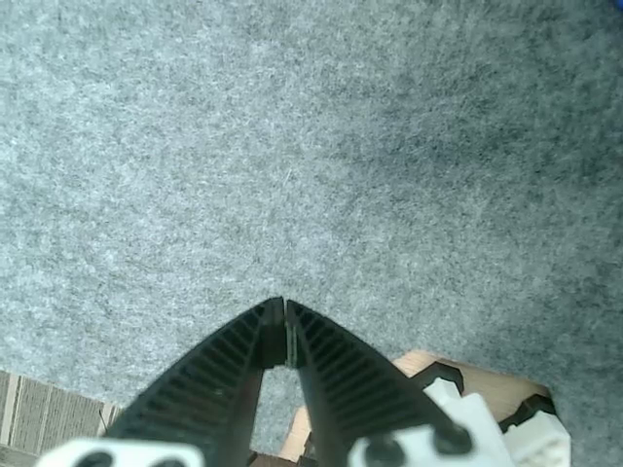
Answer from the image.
### The point at [323, 155] — depth?
a: 339 mm
b: 104 mm
c: 58 mm
d: 188 mm
d

### Has the point at [485, 299] got more than 100 mm of space between it and the camera?
a: Yes
b: No
a

### Is the gap between the camera and the point at [424, 201] smaller than 420 mm?
a: No
b: Yes
b

### Which one is more in the foreground, the point at [118, 323] or the point at [317, 156]?
a: the point at [317, 156]
b: the point at [118, 323]
a

### The point at [333, 65]: more than 320 mm from the lens or not?
a: No
b: Yes
a

### Give me the depth of the point at [419, 250].
a: 392 mm
b: 51 mm
c: 199 mm
d: 101 mm
c

